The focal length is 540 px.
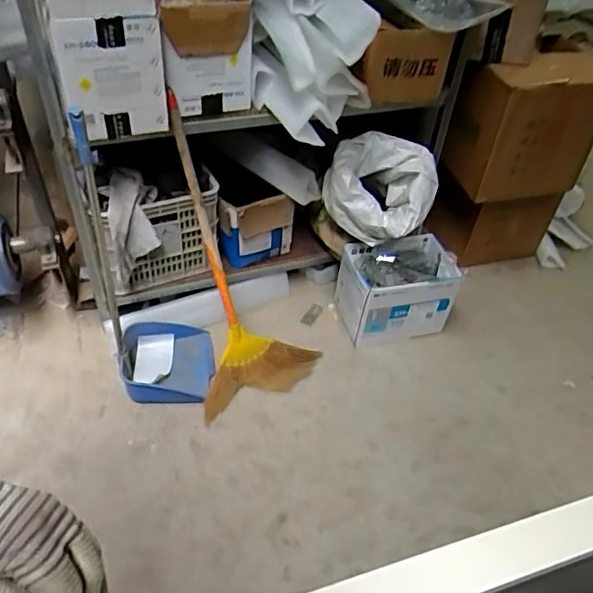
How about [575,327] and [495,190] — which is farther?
[575,327]

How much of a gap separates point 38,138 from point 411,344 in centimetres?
137.4

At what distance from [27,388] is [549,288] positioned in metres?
1.869

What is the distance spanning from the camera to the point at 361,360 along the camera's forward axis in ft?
5.623

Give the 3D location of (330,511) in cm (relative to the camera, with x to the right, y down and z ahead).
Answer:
(8.0, 51.5, 129.5)

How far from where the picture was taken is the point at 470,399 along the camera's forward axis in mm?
1621

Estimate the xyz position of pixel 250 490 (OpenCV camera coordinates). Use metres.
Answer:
(-0.115, 0.482, 1.349)

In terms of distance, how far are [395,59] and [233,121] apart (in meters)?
0.468

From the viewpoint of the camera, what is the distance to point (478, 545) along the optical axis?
37.4cm

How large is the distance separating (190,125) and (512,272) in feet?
4.648

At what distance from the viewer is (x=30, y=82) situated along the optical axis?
4.636ft

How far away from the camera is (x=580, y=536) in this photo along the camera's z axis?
38.0 cm

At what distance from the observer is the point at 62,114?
1.175 meters

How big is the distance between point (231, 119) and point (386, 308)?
2.318 feet

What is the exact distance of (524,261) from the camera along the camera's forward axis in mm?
2186

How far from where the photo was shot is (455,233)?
210.5 centimetres

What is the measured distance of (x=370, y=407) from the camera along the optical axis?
1.587m

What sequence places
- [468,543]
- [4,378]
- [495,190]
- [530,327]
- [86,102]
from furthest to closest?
[530,327]
[495,190]
[4,378]
[86,102]
[468,543]

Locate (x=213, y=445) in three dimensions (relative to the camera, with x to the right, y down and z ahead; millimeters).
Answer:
(-226, 406, 1475)

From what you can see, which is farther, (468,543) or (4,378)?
(4,378)

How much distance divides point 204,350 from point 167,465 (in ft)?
1.330

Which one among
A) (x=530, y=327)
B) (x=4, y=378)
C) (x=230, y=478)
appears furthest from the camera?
(x=530, y=327)

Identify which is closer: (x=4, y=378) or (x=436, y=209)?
(x=4, y=378)
